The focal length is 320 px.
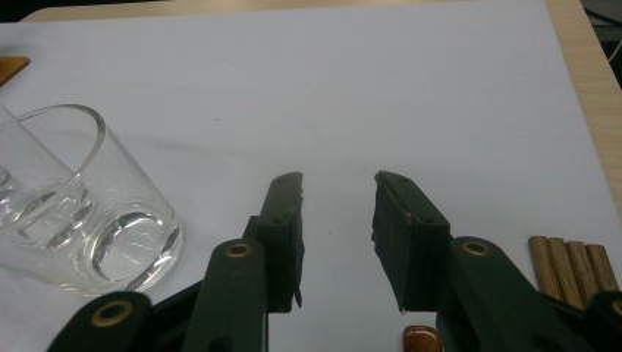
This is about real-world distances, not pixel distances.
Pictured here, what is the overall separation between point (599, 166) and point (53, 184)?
1.031ft

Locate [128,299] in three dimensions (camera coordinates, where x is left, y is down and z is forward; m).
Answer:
(0.033, 0.022, 0.057)

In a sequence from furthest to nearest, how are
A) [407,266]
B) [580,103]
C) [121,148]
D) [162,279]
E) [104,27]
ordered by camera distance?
[104,27]
[580,103]
[162,279]
[121,148]
[407,266]

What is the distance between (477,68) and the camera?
246 mm

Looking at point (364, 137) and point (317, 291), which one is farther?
point (364, 137)

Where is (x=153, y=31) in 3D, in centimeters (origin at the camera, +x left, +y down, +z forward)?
(18.9, -17.4, 37.9)

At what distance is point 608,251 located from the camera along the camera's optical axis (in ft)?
0.503

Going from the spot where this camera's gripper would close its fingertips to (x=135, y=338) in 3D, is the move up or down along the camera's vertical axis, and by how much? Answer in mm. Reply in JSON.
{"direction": "down", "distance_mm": 19}

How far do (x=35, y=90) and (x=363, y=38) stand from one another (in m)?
0.350

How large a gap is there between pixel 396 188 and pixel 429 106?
0.537 feet

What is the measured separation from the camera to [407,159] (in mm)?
205

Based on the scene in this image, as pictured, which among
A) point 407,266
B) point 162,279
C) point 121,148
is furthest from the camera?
point 162,279

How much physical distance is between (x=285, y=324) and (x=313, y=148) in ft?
0.377

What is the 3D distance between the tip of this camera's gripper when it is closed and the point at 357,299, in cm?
7.2

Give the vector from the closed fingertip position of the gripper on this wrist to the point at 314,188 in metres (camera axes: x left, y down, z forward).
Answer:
(0.006, 0.001, 0.090)

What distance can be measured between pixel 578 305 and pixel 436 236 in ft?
0.381

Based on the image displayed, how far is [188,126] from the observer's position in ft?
0.852

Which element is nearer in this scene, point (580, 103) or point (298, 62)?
point (580, 103)

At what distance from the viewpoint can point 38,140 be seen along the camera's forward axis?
0.531 ft

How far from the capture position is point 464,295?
0.197ft

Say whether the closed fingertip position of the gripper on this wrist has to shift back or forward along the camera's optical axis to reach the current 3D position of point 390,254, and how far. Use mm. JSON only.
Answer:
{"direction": "back", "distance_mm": 26}

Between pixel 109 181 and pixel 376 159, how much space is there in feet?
0.492

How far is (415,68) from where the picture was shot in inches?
10.16

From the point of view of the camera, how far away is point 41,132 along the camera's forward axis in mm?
159

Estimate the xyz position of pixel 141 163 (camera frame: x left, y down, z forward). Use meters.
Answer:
(0.130, -0.010, 0.243)

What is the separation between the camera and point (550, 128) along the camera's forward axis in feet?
0.663

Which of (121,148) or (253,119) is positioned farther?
(253,119)
